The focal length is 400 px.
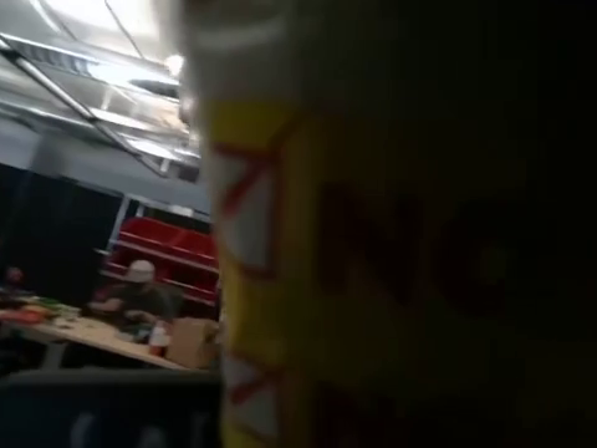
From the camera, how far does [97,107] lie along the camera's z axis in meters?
4.133

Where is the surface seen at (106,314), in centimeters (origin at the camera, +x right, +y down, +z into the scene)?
(-149.2, 70.1, 311.6)

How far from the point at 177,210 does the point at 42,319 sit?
2.210 m

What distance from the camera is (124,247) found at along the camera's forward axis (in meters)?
4.360

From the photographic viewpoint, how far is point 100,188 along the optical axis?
4474mm

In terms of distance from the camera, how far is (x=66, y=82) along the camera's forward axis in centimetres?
400.3

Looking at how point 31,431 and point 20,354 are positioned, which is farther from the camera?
point 20,354

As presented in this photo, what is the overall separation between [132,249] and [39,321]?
6.031 ft

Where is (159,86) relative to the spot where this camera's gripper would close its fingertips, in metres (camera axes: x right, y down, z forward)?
(-1.350, -1.349, 3.789)

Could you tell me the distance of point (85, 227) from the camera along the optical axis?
4.231 m

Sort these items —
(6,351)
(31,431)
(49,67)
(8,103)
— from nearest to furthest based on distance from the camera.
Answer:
(31,431) < (6,351) < (49,67) < (8,103)

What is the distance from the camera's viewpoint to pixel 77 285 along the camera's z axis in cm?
403.9

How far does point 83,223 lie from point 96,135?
3.394ft

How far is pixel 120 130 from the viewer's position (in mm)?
4597

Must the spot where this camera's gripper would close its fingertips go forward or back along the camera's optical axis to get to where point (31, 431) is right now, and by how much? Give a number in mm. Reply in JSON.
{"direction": "back", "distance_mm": 75}

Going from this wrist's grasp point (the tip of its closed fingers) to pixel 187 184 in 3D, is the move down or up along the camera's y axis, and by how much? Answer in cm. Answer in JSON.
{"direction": "up", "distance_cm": 47.9}

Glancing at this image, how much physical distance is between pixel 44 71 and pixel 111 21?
1.197m

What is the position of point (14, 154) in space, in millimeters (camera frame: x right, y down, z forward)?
(-3048, -741, 4306)

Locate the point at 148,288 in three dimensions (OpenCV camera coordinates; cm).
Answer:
(-156.6, 67.1, 420.8)

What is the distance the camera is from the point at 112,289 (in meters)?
4.149

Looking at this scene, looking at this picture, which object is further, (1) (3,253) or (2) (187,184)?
(2) (187,184)

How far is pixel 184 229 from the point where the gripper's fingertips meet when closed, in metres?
4.628

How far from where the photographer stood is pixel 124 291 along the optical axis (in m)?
4.148

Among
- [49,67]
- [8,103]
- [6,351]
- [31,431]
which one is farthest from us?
[8,103]

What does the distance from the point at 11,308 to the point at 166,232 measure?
1992mm

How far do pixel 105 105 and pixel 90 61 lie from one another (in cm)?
61.0

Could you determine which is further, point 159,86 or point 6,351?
point 159,86
